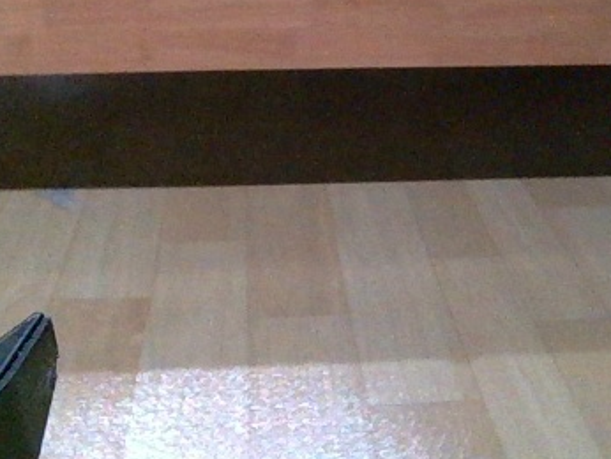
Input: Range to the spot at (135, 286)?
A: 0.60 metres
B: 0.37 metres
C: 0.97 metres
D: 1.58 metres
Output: C
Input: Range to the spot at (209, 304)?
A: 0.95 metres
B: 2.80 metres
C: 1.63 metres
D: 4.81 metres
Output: A
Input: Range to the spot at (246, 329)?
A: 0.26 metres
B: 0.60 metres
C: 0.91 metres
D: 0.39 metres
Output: C
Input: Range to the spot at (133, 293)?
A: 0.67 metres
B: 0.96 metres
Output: B
